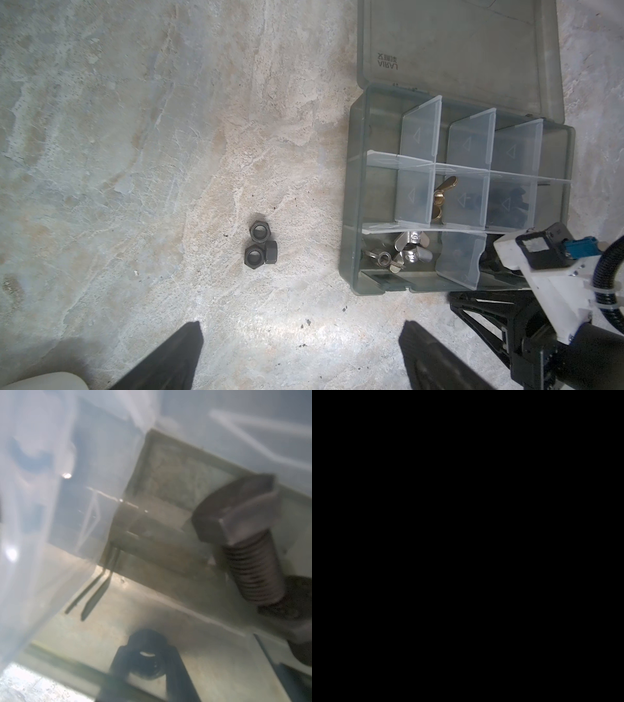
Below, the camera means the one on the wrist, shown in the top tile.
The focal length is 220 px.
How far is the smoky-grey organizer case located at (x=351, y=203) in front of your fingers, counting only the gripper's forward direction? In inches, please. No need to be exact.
6 inches
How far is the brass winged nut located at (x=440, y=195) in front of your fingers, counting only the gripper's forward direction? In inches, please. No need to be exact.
8 inches
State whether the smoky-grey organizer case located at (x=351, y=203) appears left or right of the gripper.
right
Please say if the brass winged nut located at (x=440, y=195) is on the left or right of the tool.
right
